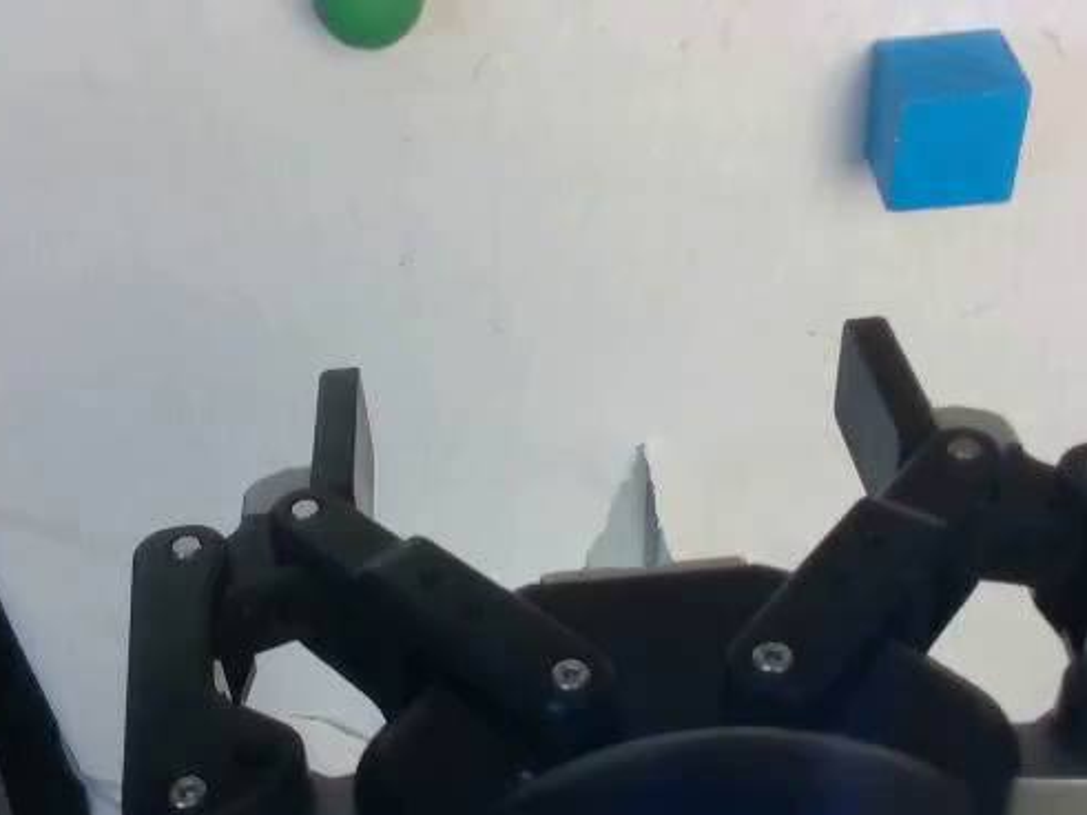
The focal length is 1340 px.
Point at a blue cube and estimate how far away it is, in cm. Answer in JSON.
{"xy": [944, 118], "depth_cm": 51.4}
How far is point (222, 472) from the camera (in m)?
0.72
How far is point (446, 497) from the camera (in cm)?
73.0
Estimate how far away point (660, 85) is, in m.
0.56
